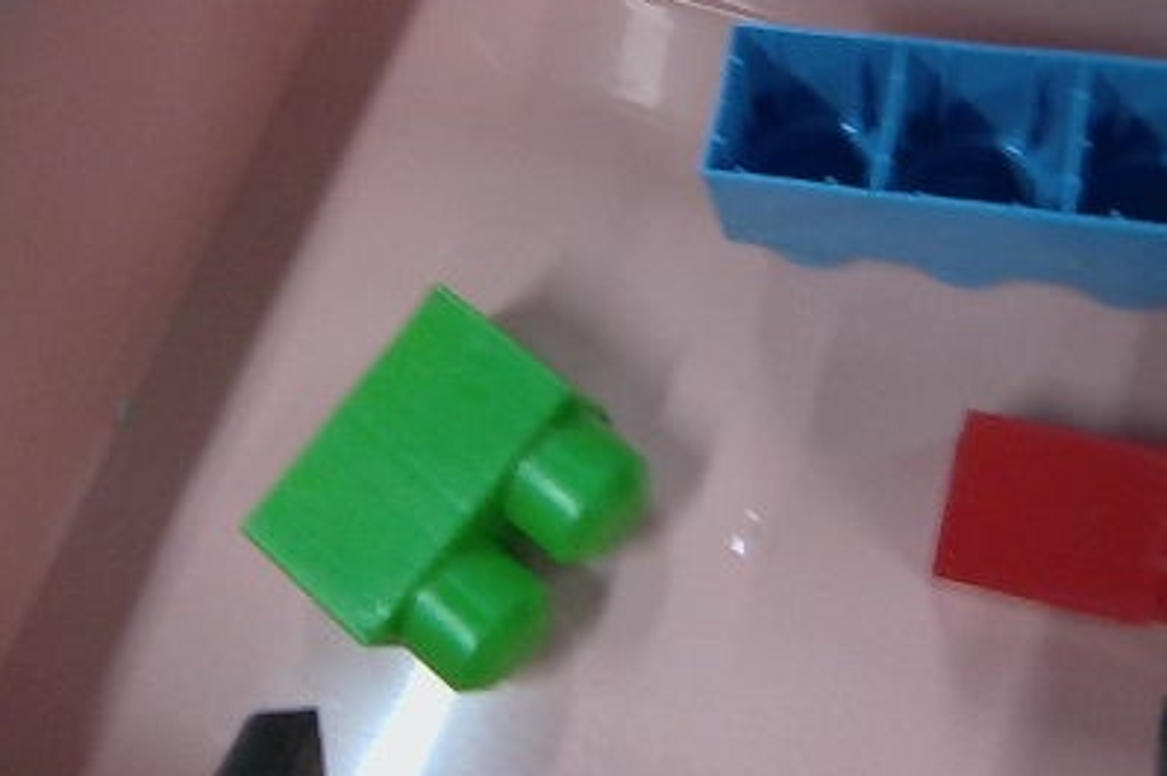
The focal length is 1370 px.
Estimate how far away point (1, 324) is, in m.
0.280
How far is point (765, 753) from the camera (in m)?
0.271
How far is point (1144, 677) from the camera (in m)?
0.260
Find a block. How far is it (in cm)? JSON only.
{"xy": [460, 451], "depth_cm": 26.6}
